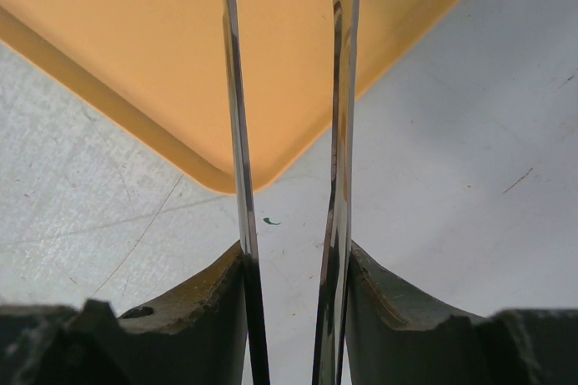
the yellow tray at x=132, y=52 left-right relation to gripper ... Left
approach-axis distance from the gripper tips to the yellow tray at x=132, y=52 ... 4 inches
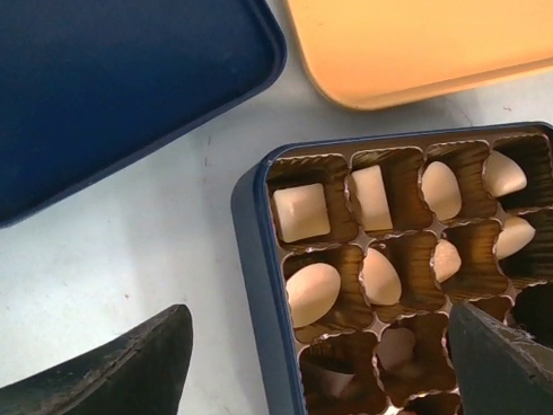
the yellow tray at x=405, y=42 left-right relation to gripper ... Right
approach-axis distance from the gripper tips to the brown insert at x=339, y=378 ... 1 inch
